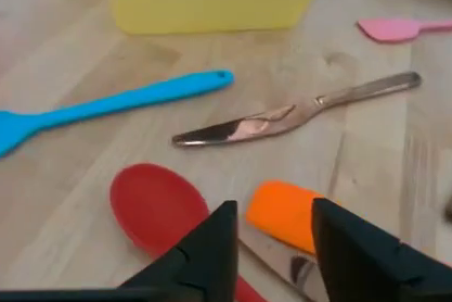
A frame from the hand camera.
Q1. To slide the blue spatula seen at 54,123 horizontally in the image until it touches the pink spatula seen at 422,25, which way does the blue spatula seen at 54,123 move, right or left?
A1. Right

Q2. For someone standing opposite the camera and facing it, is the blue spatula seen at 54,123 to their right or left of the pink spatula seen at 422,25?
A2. Right

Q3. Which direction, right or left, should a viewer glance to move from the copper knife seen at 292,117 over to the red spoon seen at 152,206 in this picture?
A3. Left

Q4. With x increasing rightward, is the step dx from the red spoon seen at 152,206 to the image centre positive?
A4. Yes

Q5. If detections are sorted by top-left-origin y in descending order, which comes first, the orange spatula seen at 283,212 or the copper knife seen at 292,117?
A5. The orange spatula

